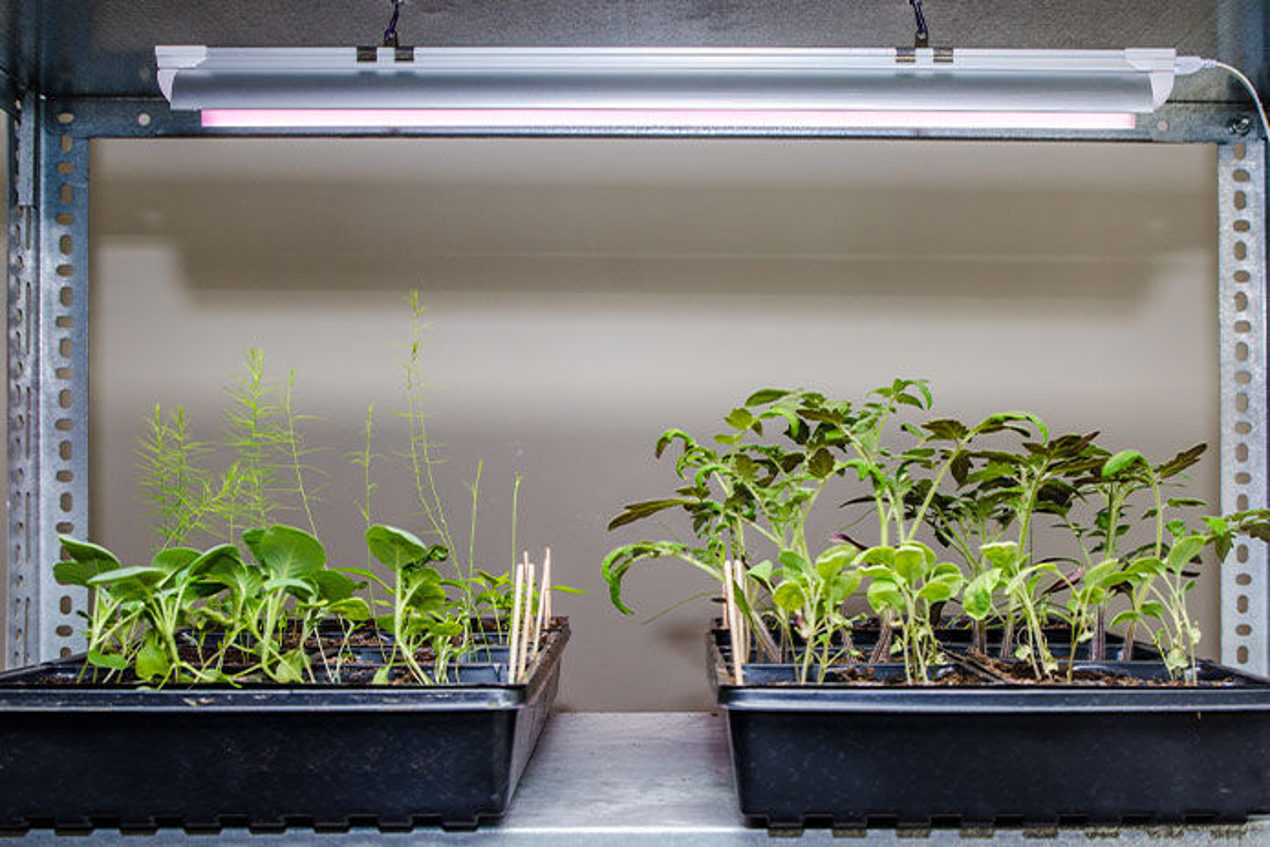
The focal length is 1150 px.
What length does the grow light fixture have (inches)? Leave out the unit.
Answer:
23.3
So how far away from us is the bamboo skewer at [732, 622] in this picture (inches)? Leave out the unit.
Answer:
25.7
